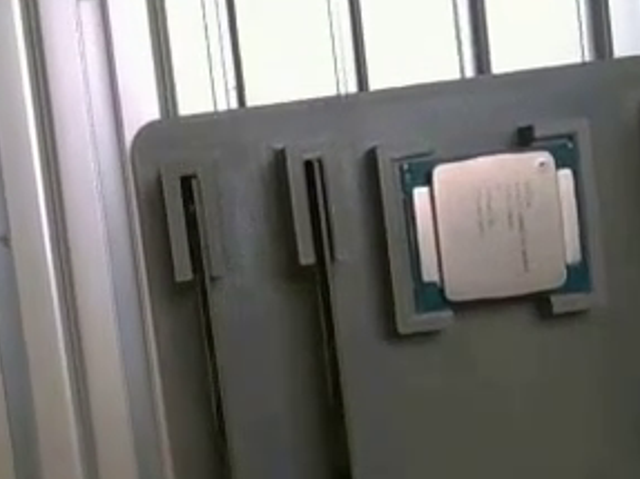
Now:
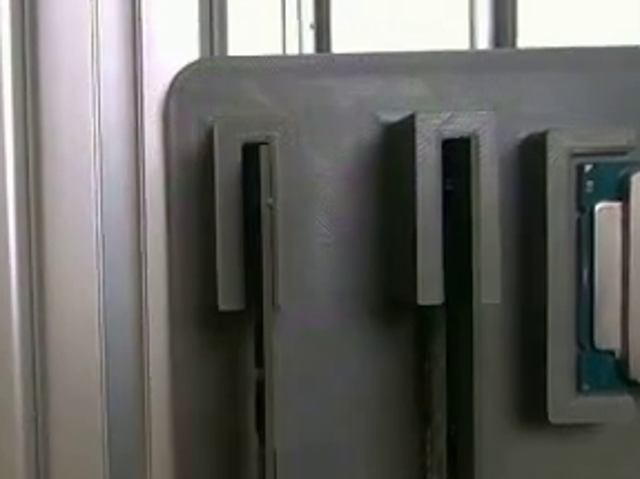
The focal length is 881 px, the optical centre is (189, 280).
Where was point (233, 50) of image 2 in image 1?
[181, 109]
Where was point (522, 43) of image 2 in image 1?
[368, 86]
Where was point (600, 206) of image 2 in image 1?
[416, 190]
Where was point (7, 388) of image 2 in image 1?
[53, 347]
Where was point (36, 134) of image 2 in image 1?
[56, 179]
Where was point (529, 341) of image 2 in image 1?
[388, 282]
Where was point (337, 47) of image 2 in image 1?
[248, 102]
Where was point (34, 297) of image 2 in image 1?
[65, 285]
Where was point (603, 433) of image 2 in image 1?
[444, 337]
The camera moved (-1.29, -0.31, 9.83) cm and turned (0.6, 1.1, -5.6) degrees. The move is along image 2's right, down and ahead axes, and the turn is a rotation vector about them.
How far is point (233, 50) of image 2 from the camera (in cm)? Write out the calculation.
In image 1: (181, 109)
Lens distortion: small
With the camera's turn undone = (181, 109) rotated by (-0.6, -1.1, 5.6) degrees = (180, 118)
Disparity in y = 118 - 50 = 68 px
Pixels from centre = 118 - 280 = -162 px
Depth = (focal length * move down - pixels from centre * move ahead) / disparity = (881 * (-0.31) - (-162) * 9.83) / 68 = (-273.11 - (-1592.46)) / 68 = 1319.35 / 68 = 19.4 cm
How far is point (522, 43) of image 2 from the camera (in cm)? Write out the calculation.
In image 1: (368, 86)
Lens distortion: small
With the camera's turn undone = (368, 86) rotated by (-0.6, -1.1, 5.6) degrees = (368, 114)
Disparity in x = 368 - 522 = -154 px
Pixels from centre = 368 - 189 = 179 px
Depth = (focal length * move right - pixels from centre * move ahead) / disparity = (881 * (-1.29) - 179 * 9.83) / (-154) = (-1136.49 - 1759.57) / (-154) = -2896.06 / (-154) = 18.8 cm
